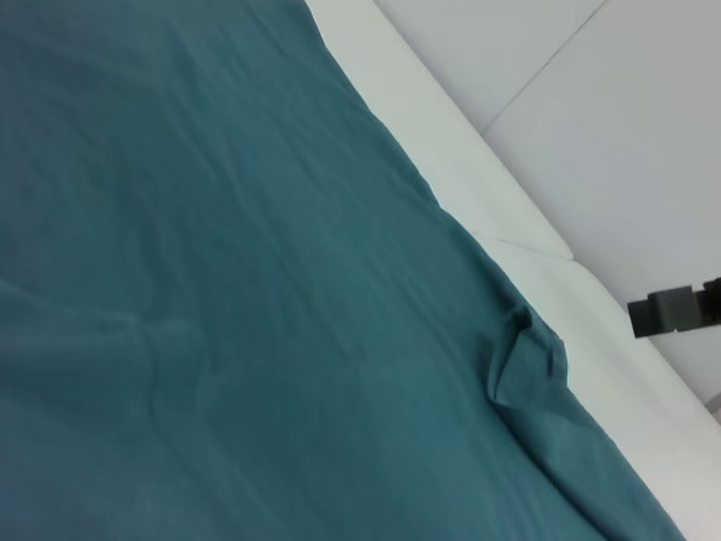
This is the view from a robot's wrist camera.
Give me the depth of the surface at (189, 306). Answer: 36.6 centimeters
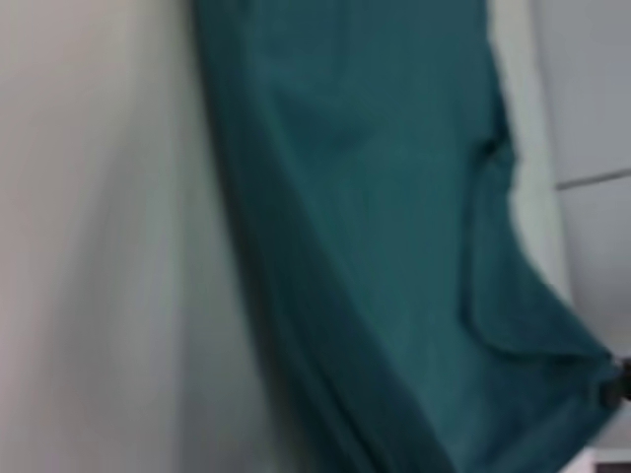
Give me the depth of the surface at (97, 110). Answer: 20.3 centimeters
